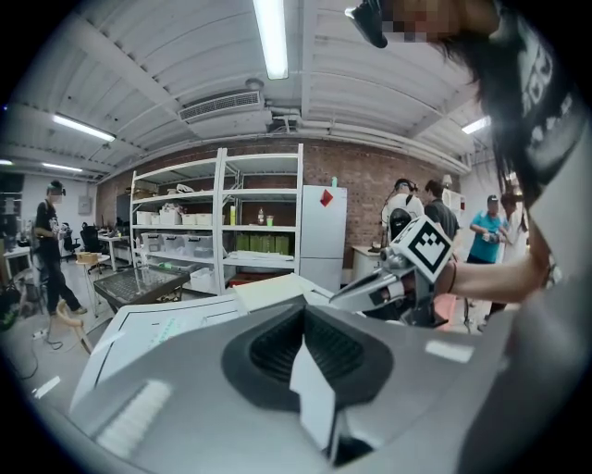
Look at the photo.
The lid seen at x=268, y=289 lies at roughly 0.4 meters from the camera.
From pixel x=352, y=224 to pixel x=427, y=256 it is 2.2 meters.
distance from pixel x=251, y=166 to the lid seen at x=268, y=289 is roughly 1.9 meters
The actual distance between pixel x=356, y=218 and pixel x=391, y=168 is close to 1.2 meters.
Relative to the camera, pixel x=195, y=155 sits at a depth of 2.1 meters.
Measured from the camera, the farther of pixel x=352, y=224 and pixel x=427, y=256 is pixel x=352, y=224.
Comparing how far pixel x=391, y=168 and pixel x=251, y=166 are from the camera, the nearer is pixel x=251, y=166.
